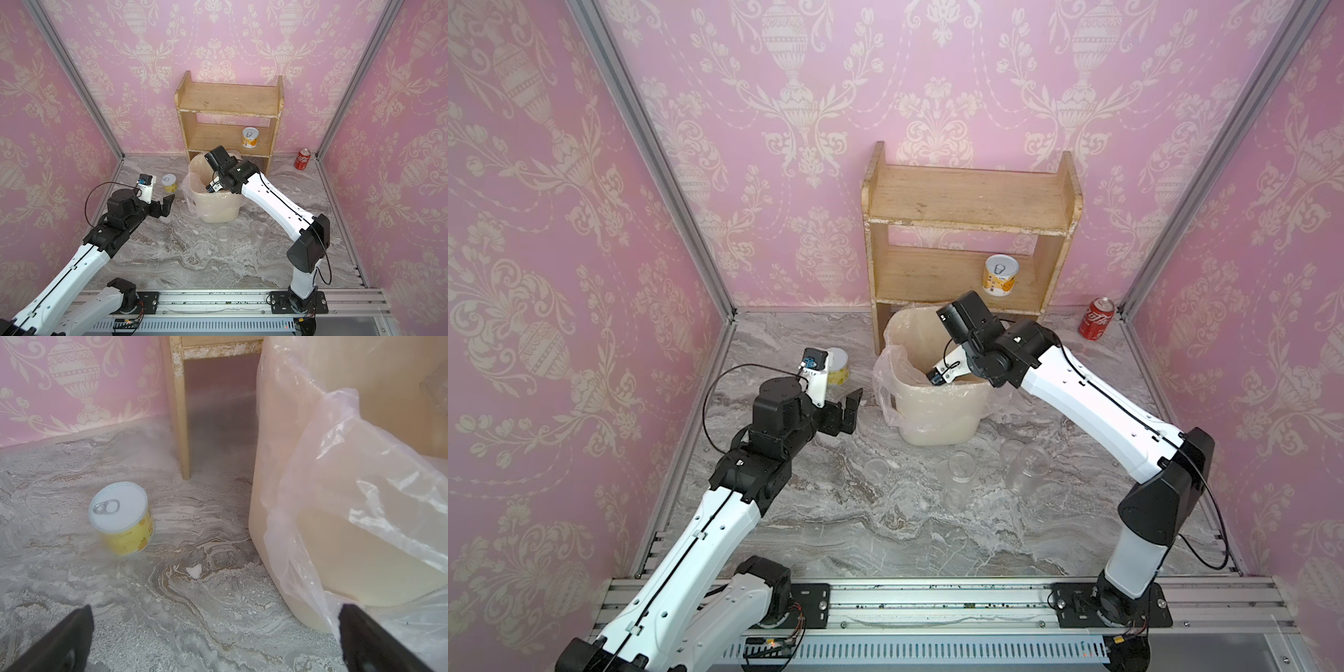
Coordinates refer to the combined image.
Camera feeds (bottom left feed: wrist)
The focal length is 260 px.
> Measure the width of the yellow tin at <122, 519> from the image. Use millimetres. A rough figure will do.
Approximately 68 millimeters.
